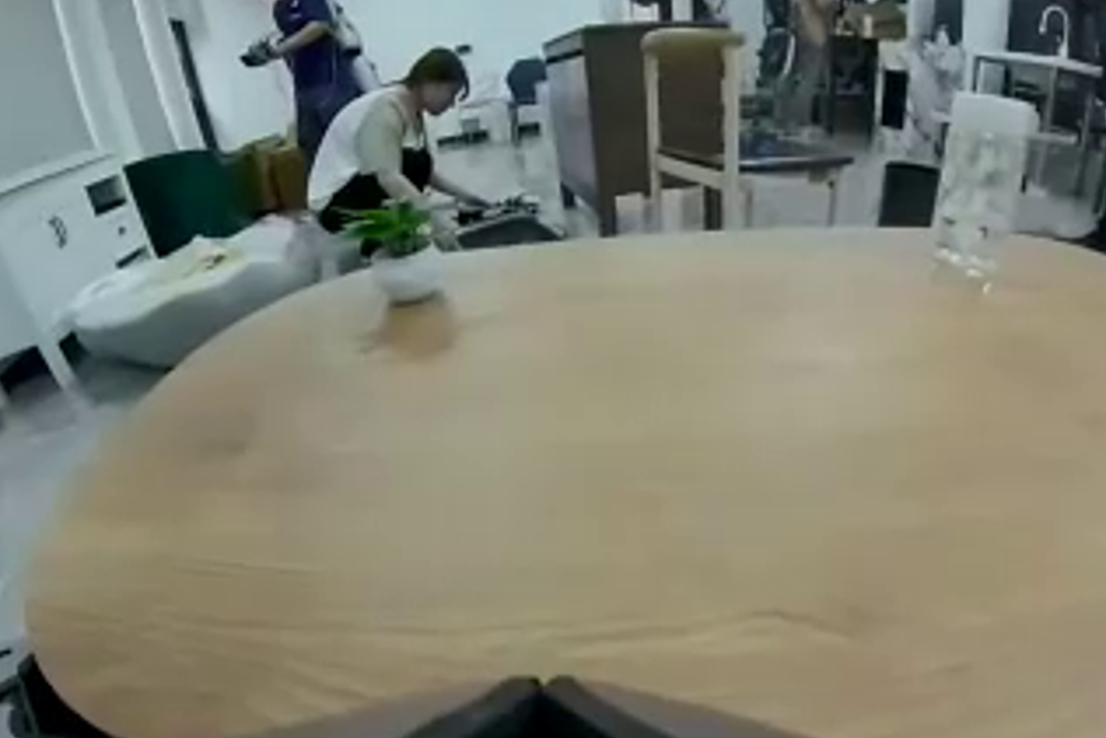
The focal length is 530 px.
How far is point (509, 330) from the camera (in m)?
0.376
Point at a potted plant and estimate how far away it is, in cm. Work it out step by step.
Location: (397, 232)
Edge pixels: (384, 204), (408, 302)
Span in pixels = sqrt((408 - 384)^2 + (302 - 204)^2) = 101 px
Physical span: about 8.3 cm
Depth = focal length * physical span / span in pixels = 530 * 8.3 / 101 = 43.6 cm
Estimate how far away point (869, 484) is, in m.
0.215
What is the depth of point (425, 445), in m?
0.276
